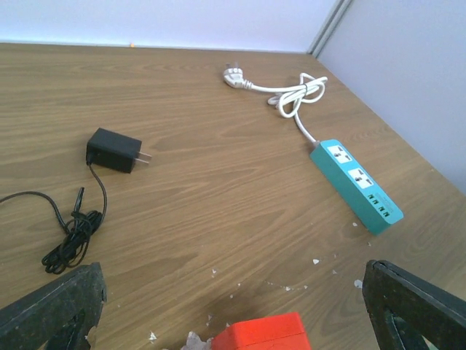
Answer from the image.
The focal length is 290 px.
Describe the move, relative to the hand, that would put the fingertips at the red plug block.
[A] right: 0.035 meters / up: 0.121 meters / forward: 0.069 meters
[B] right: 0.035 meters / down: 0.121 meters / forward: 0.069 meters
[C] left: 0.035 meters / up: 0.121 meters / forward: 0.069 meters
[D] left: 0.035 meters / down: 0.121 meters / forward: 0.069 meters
[B]
